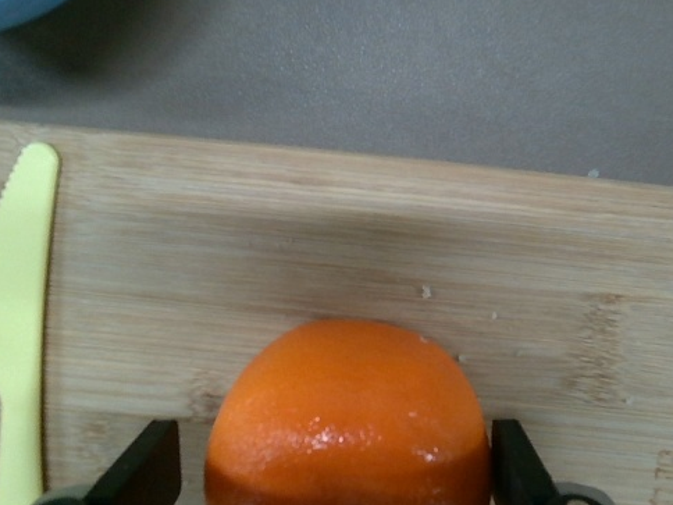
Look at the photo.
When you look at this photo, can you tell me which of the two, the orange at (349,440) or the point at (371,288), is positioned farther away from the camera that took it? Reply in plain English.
The point at (371,288) is the farther one.

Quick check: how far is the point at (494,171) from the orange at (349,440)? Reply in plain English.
Close to 8.9 centimetres.

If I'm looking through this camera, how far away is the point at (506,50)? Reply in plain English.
About 16.5 centimetres.

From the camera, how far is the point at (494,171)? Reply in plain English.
Close to 16.1 centimetres.

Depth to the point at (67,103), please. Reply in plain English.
The depth is 17.7 centimetres.

